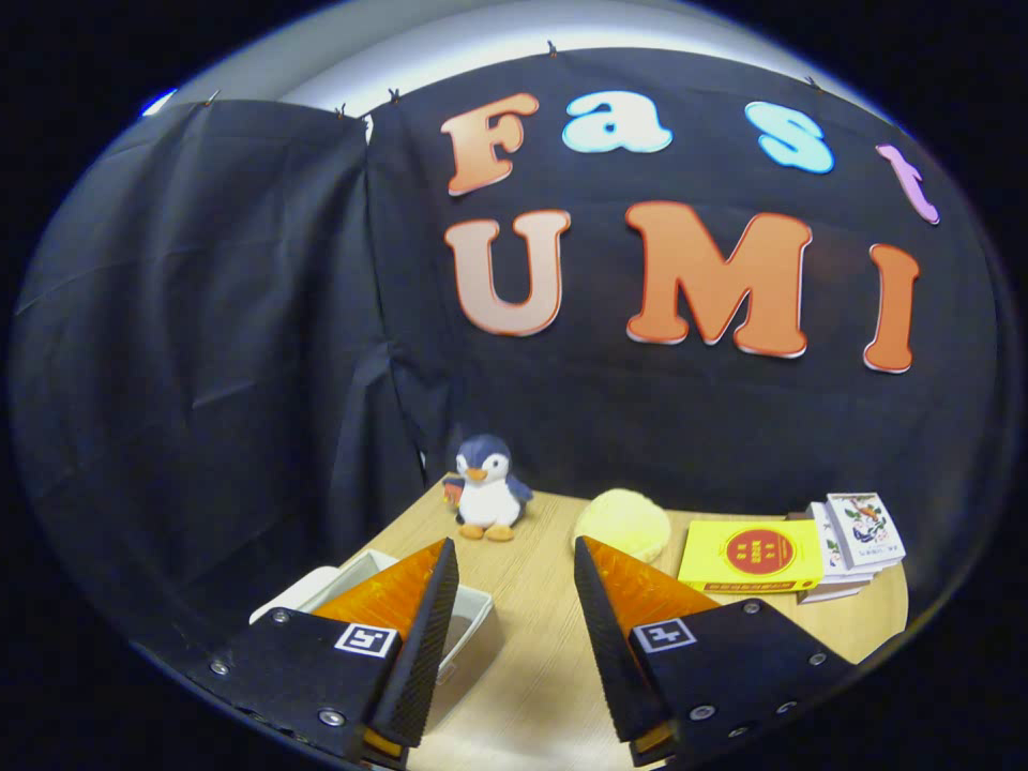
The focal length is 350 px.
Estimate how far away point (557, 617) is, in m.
0.441
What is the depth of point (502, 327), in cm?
83.4
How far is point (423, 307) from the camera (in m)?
0.965
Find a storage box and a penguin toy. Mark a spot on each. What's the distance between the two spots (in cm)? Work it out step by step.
Storage box: at (474, 638), depth: about 28.9 cm
Penguin toy: at (493, 496), depth: about 63.7 cm
Offset in the image plane: about 8.4 cm
Depth offset = 63.7 - 28.9 = 34.8 cm
Total distance = sqrt(offset in the image plane^2 + depth offset^2) = sqrt(8.4^2 + 34.8^2) = 35.8 cm
